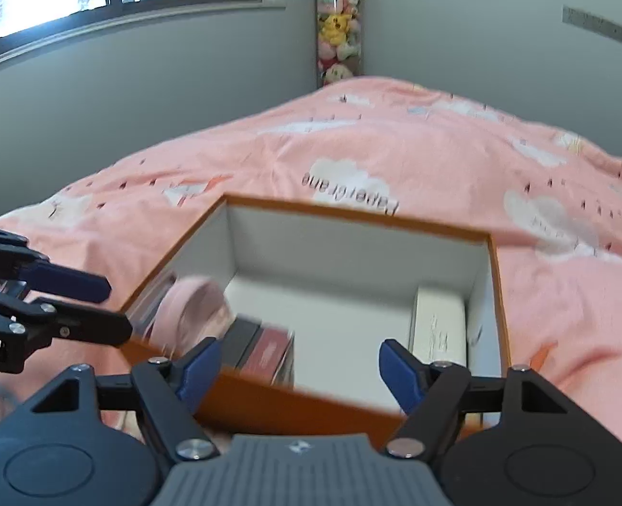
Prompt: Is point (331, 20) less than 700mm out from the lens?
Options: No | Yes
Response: No

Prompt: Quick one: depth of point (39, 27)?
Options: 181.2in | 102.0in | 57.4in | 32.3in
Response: 32.3in

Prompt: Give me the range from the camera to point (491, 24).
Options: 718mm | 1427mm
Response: 1427mm

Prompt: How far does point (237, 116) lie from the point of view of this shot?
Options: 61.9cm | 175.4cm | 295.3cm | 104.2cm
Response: 175.4cm

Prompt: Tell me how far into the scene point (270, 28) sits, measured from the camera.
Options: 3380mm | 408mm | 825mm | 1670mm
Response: 1670mm

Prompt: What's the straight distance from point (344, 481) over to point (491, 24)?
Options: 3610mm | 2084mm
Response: 2084mm

